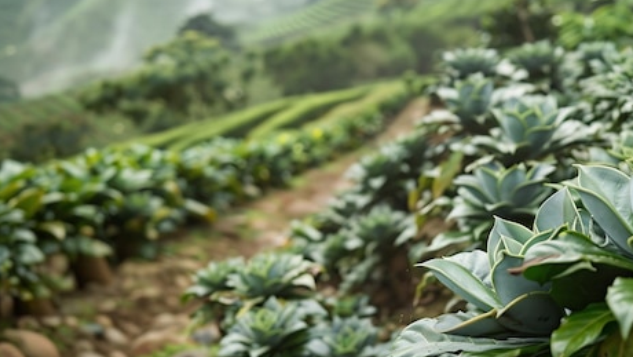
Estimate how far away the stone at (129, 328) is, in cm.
266.5
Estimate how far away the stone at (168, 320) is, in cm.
274.7
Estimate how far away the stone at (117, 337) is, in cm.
254.3
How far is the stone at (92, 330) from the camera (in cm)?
251.8
